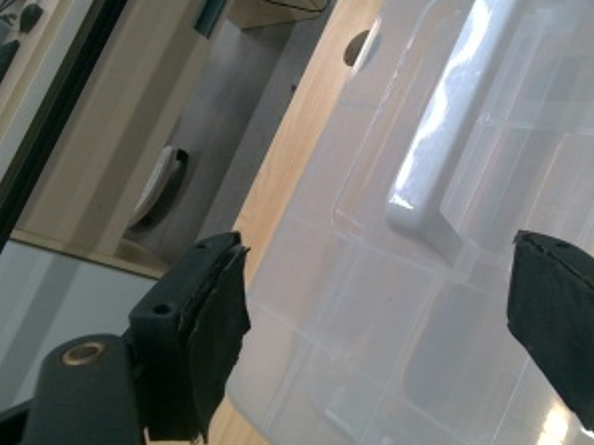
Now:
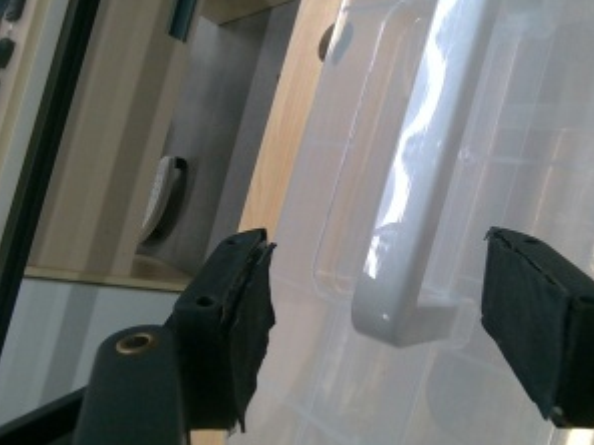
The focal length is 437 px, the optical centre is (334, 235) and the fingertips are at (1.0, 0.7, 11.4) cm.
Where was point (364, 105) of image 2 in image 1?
[395, 77]
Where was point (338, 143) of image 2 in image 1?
[370, 107]
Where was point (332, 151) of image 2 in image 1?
[363, 114]
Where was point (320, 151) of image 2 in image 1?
[351, 113]
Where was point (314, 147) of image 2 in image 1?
[346, 110]
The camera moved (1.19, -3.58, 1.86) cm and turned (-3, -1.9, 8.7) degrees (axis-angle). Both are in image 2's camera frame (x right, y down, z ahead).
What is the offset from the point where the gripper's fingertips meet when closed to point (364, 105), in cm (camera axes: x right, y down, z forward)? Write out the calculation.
In image 1: (395, 77)
Lens distortion: small
With the camera's turn undone = (395, 77) rotated by (3, 1.9, -8.7) degrees = (384, 41)
Shift in y = 41 - 105 = -64 px
Pixels from centre = 41 - 235 = -194 px
Depth = (focal length * move down - pixels from centre * move ahead) / shift = (437 * (-3.58) - (-194) * 1.86) / (-64) = (-1564.46 - (-360.84)) / (-64) = -1203.62 / (-64) = 18.8 cm
Right of the camera = (x - centre x) * depth / focal length = (364 - 334) * 18.8 / 437 = 1.3 cm
Down from the camera = (y - centre y) * depth / focal length = (105 - 235) * 18.8 / 437 = -5.6 cm
Offset = (right, down, depth) - fingertips = (1.3, -5.6, 18.8) - (1.0, 0.7, 11.4) = (0.3, -6.3, 7.4) cm
Is that point where the fingertips would close? no
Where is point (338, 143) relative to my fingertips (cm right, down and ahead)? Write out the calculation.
In image 1: (370, 107)
Lens distortion: small
With the camera's turn undone = (370, 107) rotated by (3, 1.9, -8.7) degrees = (363, 76)
Shift in y = 76 - 143 = -67 px
Pixels from centre = 76 - 235 = -159 px
Depth = (focal length * move down - pixels from centre * move ahead) / shift = (437 * (-3.58) - (-159) * 1.86) / (-67) = (-1564.46 - (-295.74)) / (-67) = -1268.72 / (-67) = 18.9 cm
Right of the camera = (x - centre x) * depth / focal length = (338 - 334) * 18.9 / 437 = 0.2 cm
Down from the camera = (y - centre y) * depth / focal length = (143 - 235) * 18.9 / 437 = -4.0 cm
Offset = (right, down, depth) - fingertips = (0.2, -4.0, 18.9) - (1.0, 0.7, 11.4) = (-0.8, -4.7, 7.5) cm
Is that point where the fingertips would close? no
